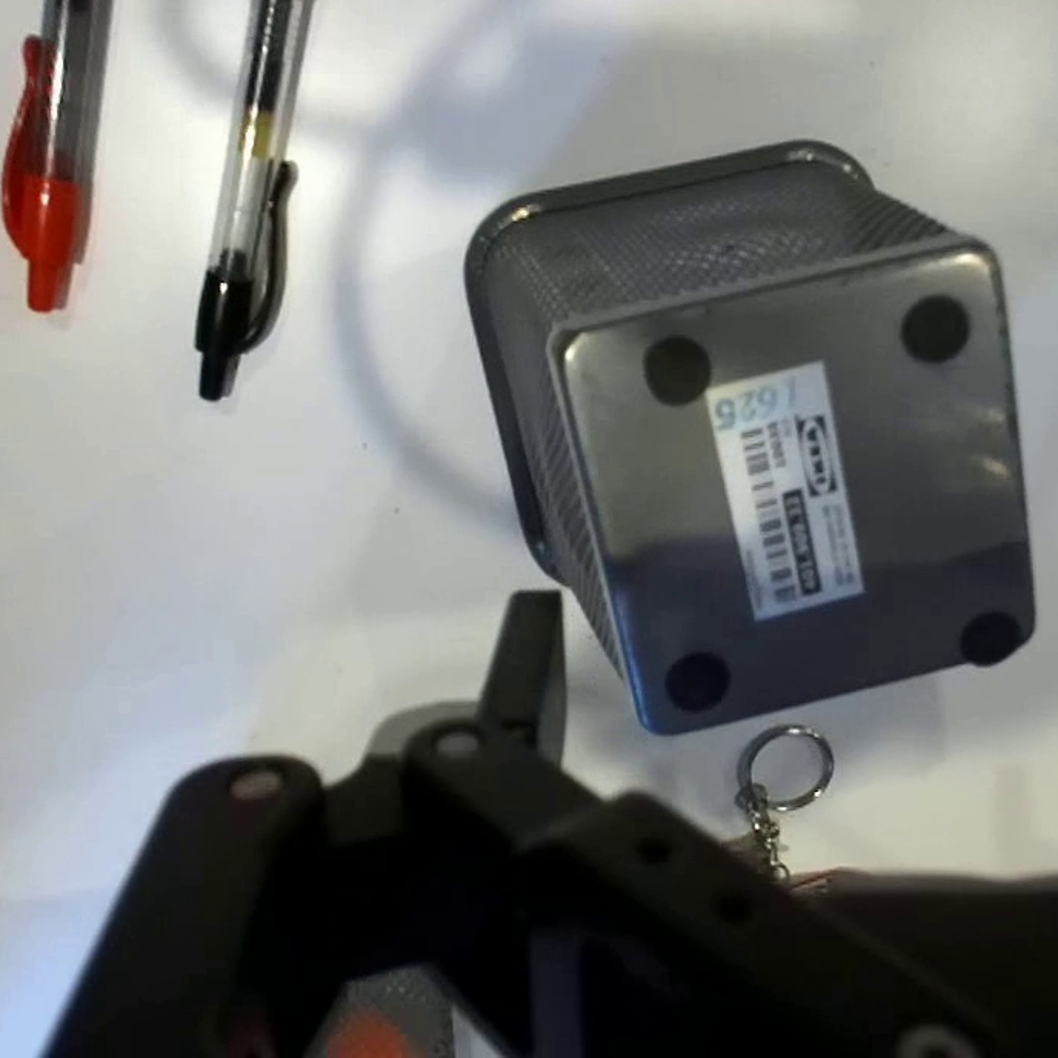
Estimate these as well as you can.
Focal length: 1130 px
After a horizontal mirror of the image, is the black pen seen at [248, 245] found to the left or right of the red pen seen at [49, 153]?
left
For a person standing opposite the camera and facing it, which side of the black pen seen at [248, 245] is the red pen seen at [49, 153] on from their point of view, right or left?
right
